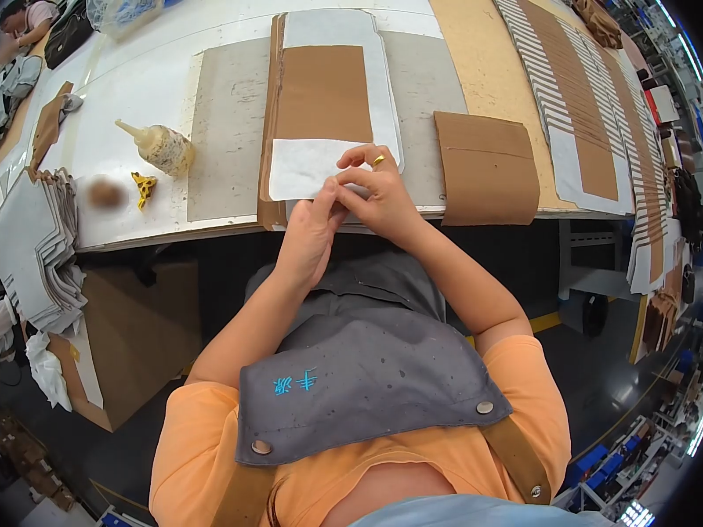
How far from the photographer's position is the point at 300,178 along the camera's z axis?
312 millimetres

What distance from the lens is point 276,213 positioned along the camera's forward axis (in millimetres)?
365

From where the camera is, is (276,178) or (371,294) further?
(371,294)

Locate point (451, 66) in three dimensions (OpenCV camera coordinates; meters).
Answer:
(0.200, -0.373, 0.391)

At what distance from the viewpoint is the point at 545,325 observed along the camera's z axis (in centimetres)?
119.0

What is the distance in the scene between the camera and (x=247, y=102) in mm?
371

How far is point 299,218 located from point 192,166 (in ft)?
0.827

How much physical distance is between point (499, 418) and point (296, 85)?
0.479 meters

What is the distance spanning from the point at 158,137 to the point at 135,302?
1.786 ft

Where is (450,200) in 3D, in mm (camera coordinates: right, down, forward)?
(155, -97, 393)

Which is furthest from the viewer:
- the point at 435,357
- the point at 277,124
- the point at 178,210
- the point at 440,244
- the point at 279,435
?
the point at 178,210

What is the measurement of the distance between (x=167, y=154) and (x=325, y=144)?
234 mm

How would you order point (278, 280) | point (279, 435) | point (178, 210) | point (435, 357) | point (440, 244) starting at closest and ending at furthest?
point (279, 435), point (435, 357), point (278, 280), point (440, 244), point (178, 210)

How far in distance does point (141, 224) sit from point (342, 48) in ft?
1.509

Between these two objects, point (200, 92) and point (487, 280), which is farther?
point (200, 92)

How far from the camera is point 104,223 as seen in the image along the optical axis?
34.8cm

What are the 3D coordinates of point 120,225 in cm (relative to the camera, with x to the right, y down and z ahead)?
(-41.7, -6.6, 35.6)

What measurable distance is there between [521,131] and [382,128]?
28.9cm

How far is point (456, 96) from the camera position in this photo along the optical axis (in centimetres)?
39.7

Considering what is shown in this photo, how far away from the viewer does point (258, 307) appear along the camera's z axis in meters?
0.276

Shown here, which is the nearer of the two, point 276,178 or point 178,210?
point 276,178

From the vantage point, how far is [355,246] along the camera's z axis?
50.7 cm

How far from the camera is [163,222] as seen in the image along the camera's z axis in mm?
367
